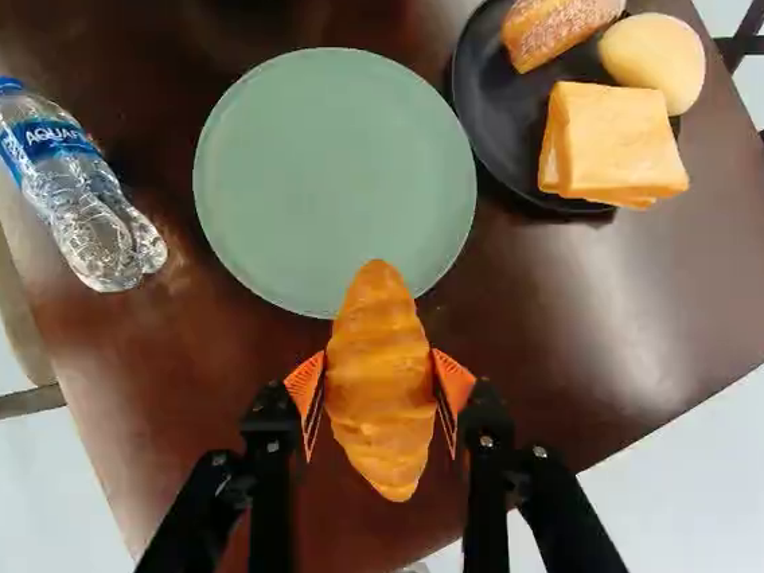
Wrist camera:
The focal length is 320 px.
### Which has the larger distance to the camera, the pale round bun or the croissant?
The pale round bun.

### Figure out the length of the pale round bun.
10.5 centimetres.

